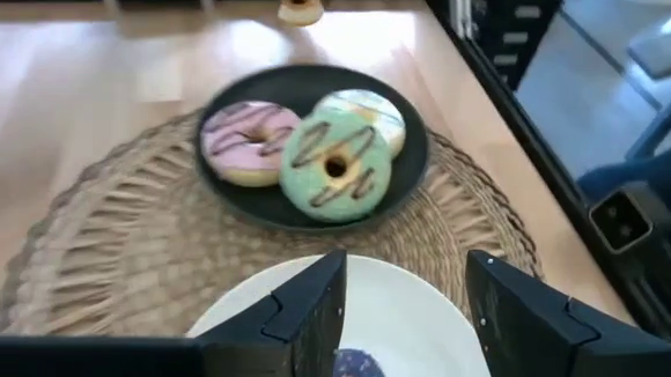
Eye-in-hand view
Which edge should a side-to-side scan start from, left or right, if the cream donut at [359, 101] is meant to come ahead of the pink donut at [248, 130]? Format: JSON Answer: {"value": "right"}
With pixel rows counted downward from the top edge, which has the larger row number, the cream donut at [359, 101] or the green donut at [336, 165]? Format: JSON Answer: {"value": "the green donut"}
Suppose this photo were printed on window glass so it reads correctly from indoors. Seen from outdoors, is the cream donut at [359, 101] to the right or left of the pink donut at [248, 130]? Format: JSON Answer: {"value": "left"}
